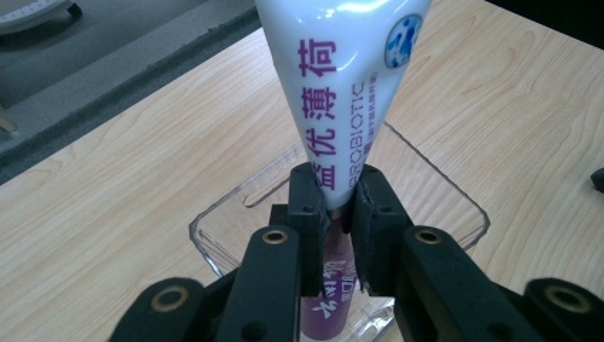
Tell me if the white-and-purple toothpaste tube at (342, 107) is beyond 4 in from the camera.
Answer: No.
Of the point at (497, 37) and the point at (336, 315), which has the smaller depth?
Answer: The point at (336, 315).
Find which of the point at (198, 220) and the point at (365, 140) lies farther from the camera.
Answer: The point at (198, 220).
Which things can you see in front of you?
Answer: A tube, a clear plastic container, a table and my gripper
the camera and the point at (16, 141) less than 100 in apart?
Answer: Yes.
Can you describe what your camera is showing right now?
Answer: My gripper is holding a white and purple tube with Chinese writing on it above a clear plastic container on a light wood-grain table.
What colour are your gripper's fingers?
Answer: Black
